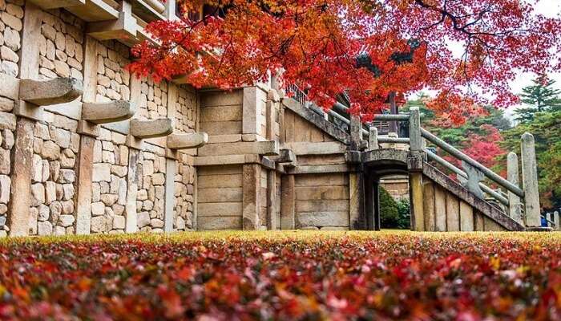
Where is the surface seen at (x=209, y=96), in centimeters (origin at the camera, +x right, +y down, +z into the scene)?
(-175, -157, 1248)

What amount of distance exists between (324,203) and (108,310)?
1143 cm

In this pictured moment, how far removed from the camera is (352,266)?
2.40m

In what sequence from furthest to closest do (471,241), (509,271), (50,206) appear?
(50,206) → (471,241) → (509,271)

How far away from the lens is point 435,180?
11.2 meters

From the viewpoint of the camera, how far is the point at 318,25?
24.2 feet

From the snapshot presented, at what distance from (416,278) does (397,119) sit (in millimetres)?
10786

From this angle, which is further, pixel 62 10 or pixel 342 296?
pixel 62 10

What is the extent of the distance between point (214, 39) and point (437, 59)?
404 cm

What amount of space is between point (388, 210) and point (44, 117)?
527 inches

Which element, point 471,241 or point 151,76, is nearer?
point 471,241

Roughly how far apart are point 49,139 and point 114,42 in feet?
8.39

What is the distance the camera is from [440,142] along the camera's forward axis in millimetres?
12195

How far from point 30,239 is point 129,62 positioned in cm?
497

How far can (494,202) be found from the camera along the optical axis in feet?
51.6

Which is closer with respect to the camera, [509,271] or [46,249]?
[509,271]

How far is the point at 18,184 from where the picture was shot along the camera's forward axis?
6781 mm

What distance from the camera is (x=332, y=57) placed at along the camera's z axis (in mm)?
9109

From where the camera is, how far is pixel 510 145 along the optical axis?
2403cm

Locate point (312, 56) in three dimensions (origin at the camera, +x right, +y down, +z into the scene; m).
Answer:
(0.55, -1.80, 8.77)

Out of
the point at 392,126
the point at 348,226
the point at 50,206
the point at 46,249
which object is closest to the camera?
the point at 46,249

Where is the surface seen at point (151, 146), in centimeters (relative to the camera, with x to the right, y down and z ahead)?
(-259, -28, 1019)

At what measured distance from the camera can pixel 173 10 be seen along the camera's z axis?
9.73 m
